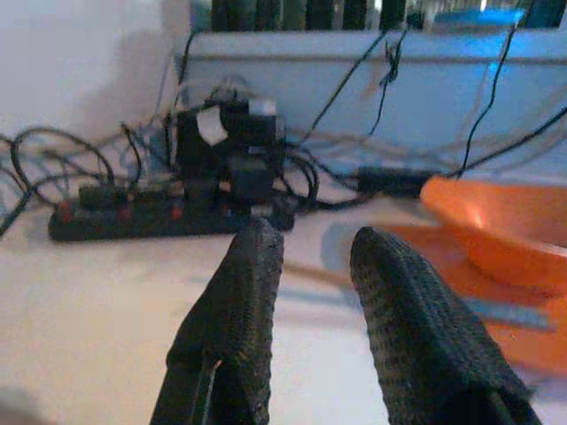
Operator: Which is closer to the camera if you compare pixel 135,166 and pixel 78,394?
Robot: pixel 78,394
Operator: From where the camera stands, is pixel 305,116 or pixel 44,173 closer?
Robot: pixel 44,173
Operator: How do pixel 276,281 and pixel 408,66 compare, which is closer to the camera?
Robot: pixel 276,281
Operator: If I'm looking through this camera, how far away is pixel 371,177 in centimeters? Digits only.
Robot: 55.9
